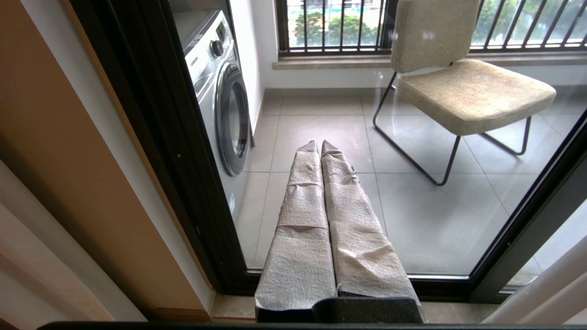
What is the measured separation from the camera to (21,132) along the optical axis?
0.55 metres

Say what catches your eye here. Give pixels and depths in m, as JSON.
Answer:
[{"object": "door", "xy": [152, 114], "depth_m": 0.657}]

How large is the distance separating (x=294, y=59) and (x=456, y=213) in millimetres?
1405

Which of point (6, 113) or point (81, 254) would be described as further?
point (81, 254)

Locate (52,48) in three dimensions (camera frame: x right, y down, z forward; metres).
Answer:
(-0.372, -0.195, 0.450)

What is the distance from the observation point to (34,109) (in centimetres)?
51.6

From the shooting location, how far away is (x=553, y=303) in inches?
28.78

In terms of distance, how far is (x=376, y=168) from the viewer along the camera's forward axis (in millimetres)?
1675

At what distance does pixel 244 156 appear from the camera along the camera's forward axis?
4.583 feet

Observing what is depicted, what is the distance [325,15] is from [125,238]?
1816 mm

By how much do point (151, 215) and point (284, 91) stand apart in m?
1.64

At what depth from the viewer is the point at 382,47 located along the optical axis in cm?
204.1

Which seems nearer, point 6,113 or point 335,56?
point 6,113

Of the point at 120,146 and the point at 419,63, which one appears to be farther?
the point at 419,63

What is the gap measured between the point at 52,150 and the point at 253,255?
0.91 m

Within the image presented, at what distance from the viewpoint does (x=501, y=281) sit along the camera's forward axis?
100.3 cm

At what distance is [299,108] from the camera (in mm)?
2070

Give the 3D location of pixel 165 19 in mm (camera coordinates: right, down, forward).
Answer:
(-238, -282, 535)
